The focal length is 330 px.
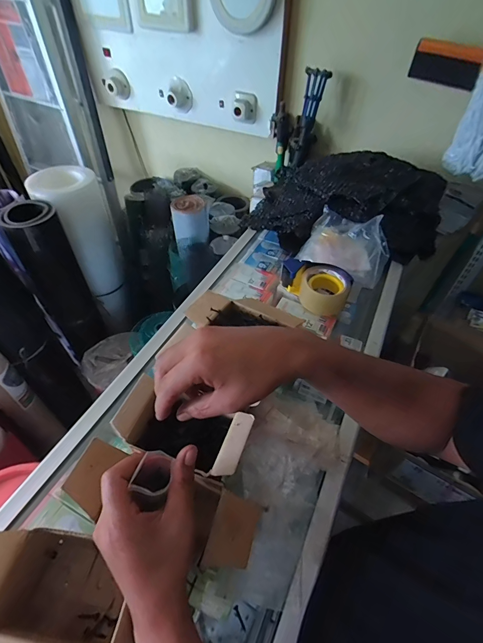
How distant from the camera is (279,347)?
295 millimetres

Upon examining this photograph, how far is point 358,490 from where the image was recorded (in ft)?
3.706

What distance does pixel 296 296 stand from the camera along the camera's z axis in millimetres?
720

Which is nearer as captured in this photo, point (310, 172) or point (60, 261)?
point (310, 172)

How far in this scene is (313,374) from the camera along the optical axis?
1.024 feet

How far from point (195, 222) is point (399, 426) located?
906 mm

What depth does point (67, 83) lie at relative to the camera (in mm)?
1342

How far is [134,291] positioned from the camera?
1.498m

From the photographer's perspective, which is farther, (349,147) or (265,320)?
(349,147)

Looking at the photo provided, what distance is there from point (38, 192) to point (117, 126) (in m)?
0.593

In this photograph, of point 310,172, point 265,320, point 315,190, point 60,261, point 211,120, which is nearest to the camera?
point 265,320

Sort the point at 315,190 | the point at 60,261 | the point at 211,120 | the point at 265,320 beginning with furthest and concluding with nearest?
the point at 211,120
the point at 60,261
the point at 315,190
the point at 265,320

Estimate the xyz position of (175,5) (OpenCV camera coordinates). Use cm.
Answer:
(-20.9, -100.4, 105.6)

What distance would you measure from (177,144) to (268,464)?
152.5cm

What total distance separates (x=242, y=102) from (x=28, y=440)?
152.3cm

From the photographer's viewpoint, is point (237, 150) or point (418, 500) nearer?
point (418, 500)

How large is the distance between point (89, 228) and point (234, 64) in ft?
2.549

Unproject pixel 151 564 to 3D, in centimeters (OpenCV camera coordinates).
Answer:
(-7.5, 20.3, 27.8)

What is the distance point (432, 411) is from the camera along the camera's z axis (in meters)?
0.355

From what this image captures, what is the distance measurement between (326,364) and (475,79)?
1022 millimetres

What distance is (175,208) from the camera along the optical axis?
106.8cm

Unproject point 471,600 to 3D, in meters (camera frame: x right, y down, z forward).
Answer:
(0.156, 0.189, 0.225)

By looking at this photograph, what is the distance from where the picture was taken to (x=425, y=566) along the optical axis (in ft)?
0.886
